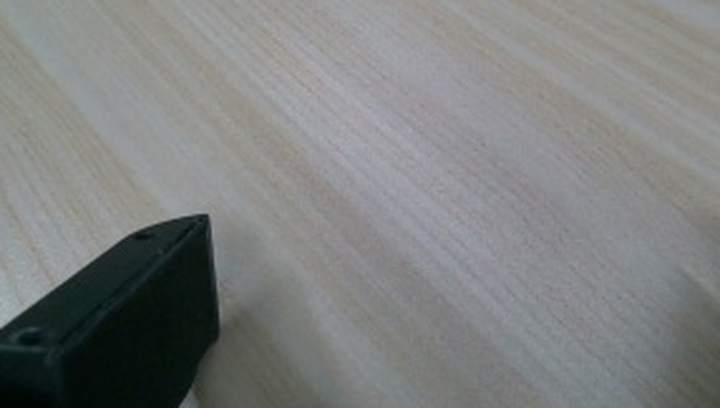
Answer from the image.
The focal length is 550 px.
lens-to-point (134, 79) distance ... 13.1 centimeters
deeper of point (441, 56) and point (474, 333) ... point (441, 56)
point (555, 358) z distance from camera ... 9.3 centimeters
farther object (point (451, 86) | point (489, 371)) ... point (451, 86)
